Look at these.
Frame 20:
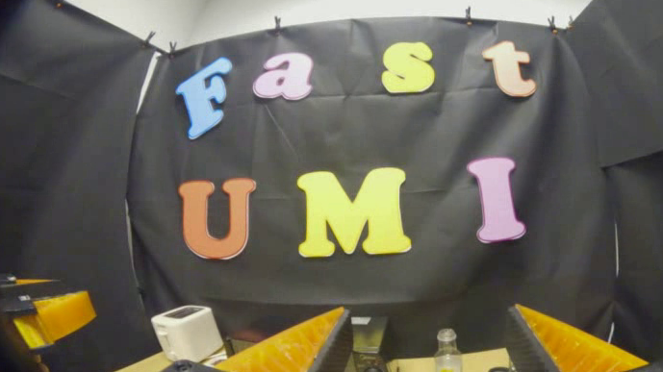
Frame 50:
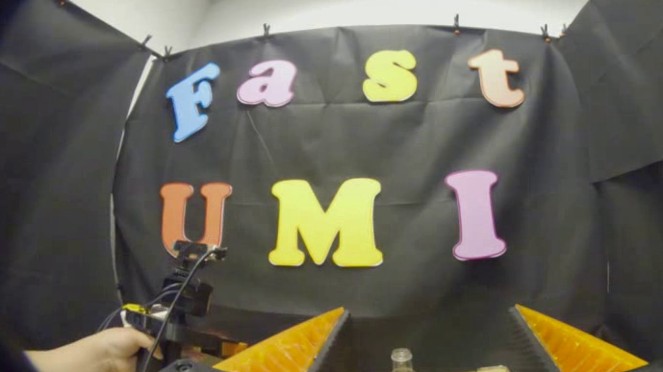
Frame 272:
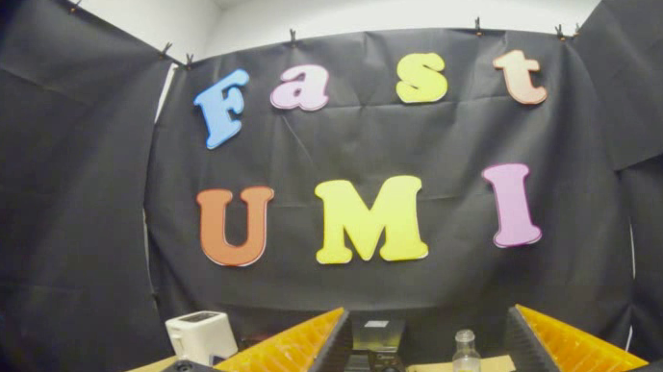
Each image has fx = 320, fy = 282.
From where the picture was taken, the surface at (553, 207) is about 83.8 cm away.
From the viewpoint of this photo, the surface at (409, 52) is 118.6 cm away.
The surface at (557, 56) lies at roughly 99.2 cm from the camera.
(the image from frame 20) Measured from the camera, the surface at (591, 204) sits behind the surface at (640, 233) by 20.8 cm.
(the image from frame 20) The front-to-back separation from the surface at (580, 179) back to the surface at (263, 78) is 35.3 cm.
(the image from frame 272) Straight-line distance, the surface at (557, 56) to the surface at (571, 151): 56.0 cm.
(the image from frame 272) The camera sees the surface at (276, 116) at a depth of 120.4 cm.
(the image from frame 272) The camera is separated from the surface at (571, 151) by 86.5 cm.
